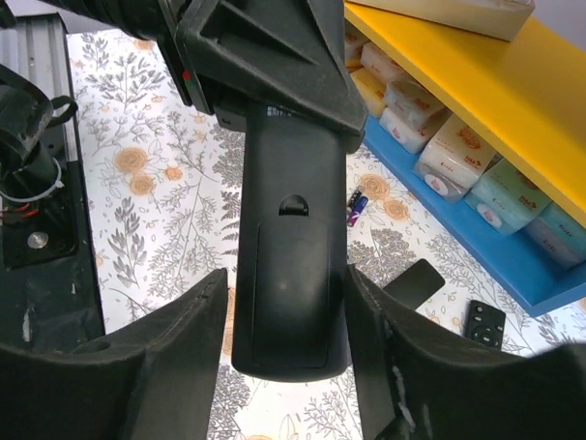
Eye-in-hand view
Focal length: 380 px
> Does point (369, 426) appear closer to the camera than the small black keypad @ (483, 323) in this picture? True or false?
True.
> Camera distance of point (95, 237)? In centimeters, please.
40.8 centimeters.
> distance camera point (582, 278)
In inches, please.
14.4 inches.
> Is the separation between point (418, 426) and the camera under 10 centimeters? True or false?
True.
